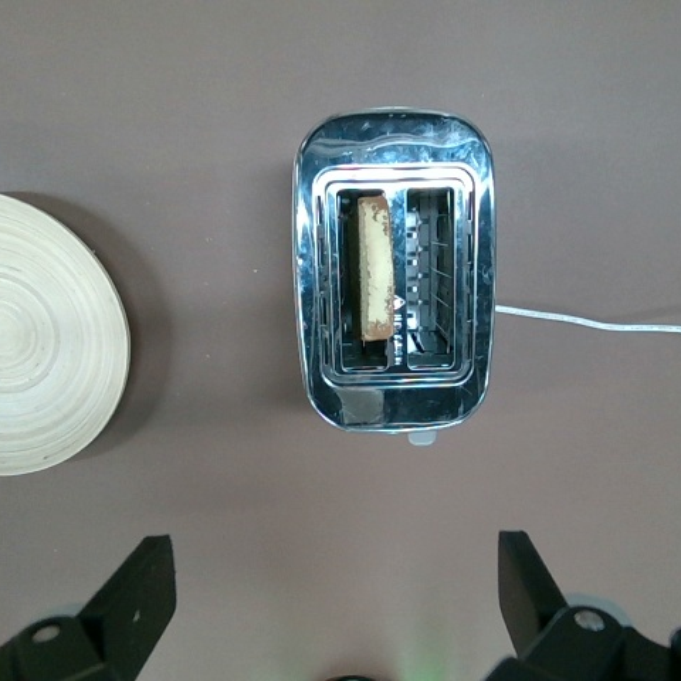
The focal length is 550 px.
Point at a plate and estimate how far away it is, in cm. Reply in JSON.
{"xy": [21, 322], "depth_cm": 57.4}
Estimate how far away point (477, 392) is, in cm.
44.4
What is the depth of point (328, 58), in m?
0.553
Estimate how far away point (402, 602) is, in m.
0.683
